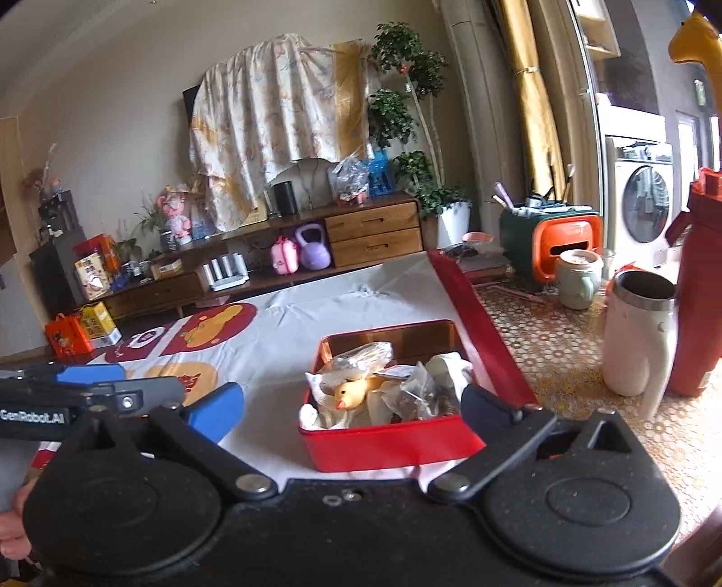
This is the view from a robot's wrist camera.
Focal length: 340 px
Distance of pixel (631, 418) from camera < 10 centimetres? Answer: No.
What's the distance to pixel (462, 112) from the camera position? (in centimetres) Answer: 161.5 centimetres.
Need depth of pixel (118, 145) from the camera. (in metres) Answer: 1.745 metres.
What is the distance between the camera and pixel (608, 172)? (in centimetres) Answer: 123.9 centimetres.
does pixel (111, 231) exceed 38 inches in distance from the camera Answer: Yes.
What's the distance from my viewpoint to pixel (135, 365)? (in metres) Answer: 0.608 metres.
